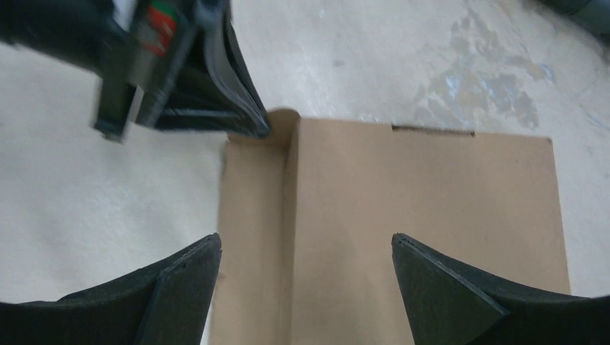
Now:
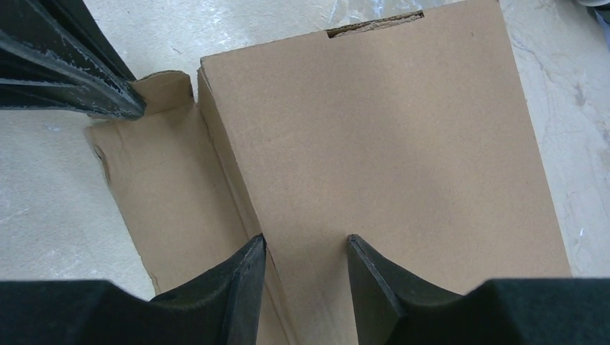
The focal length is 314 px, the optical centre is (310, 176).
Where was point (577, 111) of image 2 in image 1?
out of view
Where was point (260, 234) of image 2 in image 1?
moved
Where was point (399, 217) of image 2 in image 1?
[454, 252]
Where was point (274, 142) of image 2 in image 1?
[361, 182]
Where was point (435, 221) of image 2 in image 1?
[488, 261]
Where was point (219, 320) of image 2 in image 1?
on the gripper
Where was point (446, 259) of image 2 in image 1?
hidden
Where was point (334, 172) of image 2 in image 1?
[403, 208]
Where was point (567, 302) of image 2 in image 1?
on the gripper
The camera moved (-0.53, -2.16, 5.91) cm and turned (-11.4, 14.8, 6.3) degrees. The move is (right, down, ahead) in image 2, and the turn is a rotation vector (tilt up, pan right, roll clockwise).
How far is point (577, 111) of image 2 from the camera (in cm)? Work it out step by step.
Same point in image 1: out of view, so can't triangulate
Estimated depth ≈ 30.6 cm
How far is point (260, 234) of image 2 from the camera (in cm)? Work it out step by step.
Same point in image 1: it moved, so can't triangulate
Estimated depth ≈ 13.9 cm
